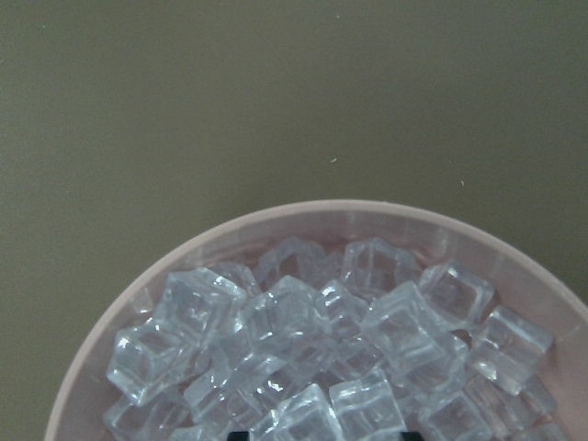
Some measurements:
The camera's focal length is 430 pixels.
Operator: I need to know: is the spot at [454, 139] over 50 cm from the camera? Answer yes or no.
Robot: No.
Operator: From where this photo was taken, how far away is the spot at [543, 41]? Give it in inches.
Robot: Roughly 9.1 in from the viewpoint.
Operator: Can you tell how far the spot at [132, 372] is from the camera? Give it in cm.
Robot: About 16.1 cm.
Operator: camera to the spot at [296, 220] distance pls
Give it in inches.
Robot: Close to 6.9 in.
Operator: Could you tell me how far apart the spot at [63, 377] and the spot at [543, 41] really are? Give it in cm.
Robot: Best guess: 32.4 cm.
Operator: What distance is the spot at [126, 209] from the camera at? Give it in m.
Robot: I'd say 0.242 m.
